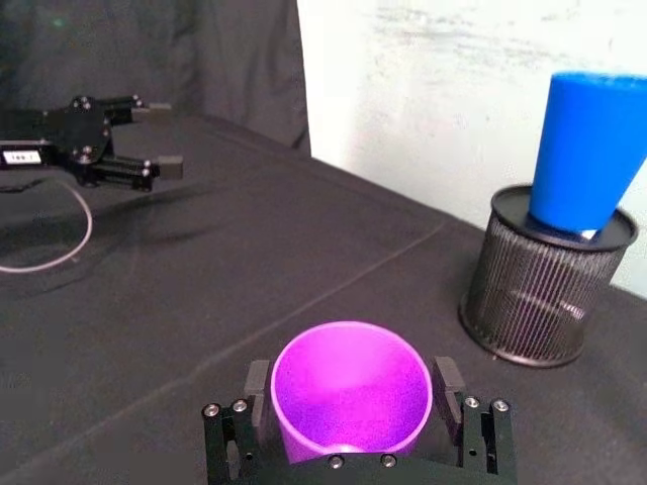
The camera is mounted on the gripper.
(1) What is the direct line distance between the surface at [153, 88] and the surface at [130, 67]? Answer in centimeters.
Solution: roughly 5.0 cm
(2) Hey, which is nearer the camera, the surface at [342, 309] or the surface at [316, 207]?
Solution: The nearer one is the surface at [342, 309].
(3) How far would I have to move to get from the surface at [31, 50] to the surface at [342, 309] in a straight line? Answer in centimeters.
Solution: Close to 67.1 cm.
(4) Say how far the surface at [316, 207] is from the surface at [588, 342]. Answer in centimeters.
Solution: Approximately 29.2 cm.
(5) The surface at [153, 88] — depth? Answer in centimeters.
Solution: That's 74.4 cm.
(6) From where this photo was taken, how far away is the surface at [130, 67]? Answer in centimeters.
Solution: It's 70.9 cm away.
(7) Which one is more distant from the lens: the surface at [588, 342] or the surface at [519, 450]?
Solution: The farther one is the surface at [588, 342].
